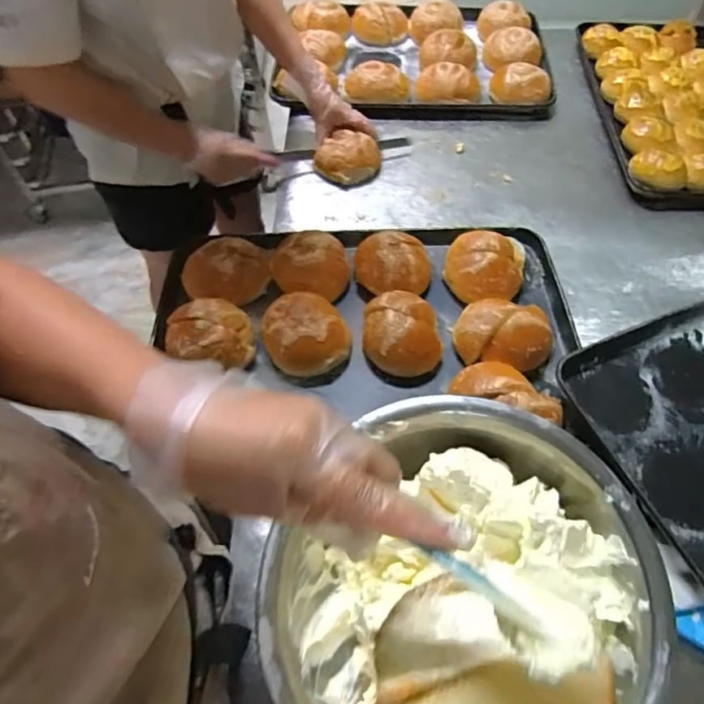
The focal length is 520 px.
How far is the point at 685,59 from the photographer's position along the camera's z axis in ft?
3.573

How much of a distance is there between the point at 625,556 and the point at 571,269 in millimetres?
489

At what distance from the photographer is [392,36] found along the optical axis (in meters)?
1.220

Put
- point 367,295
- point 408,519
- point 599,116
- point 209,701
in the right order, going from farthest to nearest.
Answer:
point 599,116 → point 367,295 → point 209,701 → point 408,519

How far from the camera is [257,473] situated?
0.857ft

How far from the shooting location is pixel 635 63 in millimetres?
1031

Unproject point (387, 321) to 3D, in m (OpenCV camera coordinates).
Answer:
(0.054, -0.044, 0.730)

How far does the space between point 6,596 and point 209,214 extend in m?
1.029

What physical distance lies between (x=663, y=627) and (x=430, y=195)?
0.744 metres

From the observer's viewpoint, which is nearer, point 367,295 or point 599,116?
point 367,295

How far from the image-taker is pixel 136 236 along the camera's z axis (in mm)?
1165

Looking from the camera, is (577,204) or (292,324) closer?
(292,324)

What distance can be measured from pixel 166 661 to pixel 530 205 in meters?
0.857

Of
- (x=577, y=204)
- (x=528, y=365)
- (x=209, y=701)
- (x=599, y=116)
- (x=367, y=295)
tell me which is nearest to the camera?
(x=209, y=701)

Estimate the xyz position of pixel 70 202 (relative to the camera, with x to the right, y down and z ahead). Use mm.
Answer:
(-1075, -588, 2133)

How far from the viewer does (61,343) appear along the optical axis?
1.096ft

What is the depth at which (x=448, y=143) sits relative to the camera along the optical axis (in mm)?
1025

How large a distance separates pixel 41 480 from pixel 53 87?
2.374 feet

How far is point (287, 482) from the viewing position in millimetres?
258

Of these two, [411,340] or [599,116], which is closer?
[411,340]

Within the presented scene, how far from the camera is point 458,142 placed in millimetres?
1018

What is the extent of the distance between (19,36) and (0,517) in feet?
2.313

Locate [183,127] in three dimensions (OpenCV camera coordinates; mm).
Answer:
(-269, -372, 878)
